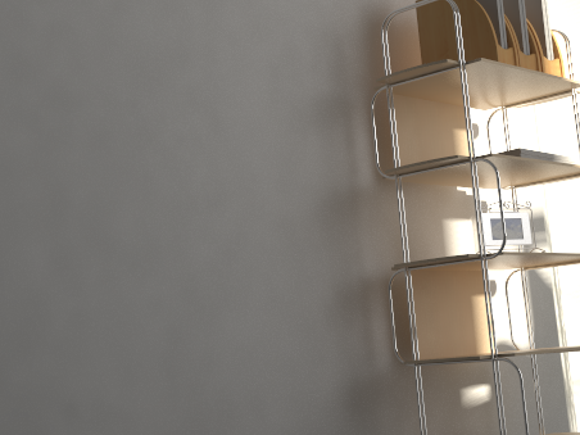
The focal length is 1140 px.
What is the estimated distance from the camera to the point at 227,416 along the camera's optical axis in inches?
104

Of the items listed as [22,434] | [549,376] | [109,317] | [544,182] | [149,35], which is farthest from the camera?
[549,376]

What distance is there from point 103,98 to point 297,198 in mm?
645

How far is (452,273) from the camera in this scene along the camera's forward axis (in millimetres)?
3274

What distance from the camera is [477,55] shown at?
309 centimetres

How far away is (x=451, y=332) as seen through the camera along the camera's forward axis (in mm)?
3227

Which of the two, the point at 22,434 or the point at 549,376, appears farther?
the point at 549,376

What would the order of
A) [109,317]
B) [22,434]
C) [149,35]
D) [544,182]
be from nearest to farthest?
1. [22,434]
2. [109,317]
3. [149,35]
4. [544,182]

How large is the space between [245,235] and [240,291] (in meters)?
0.14

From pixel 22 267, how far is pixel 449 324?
4.53 feet

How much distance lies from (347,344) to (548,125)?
2025mm

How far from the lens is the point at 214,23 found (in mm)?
2793

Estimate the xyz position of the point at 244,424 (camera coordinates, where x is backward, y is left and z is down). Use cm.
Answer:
(-268, 11, 48)

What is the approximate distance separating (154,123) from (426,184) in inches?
41.5

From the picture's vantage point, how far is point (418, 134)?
10.7ft

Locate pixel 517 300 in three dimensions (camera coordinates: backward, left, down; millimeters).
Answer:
(-3641, -723, 263)

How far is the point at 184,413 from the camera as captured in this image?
254cm

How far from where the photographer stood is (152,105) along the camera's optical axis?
2601 mm

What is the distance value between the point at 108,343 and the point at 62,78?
57 cm

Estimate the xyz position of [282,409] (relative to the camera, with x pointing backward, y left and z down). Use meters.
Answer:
(-2.78, 0.02, 0.46)

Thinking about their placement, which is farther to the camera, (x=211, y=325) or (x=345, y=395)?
(x=345, y=395)

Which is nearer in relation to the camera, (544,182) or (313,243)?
(313,243)

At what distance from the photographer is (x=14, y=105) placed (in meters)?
2.32
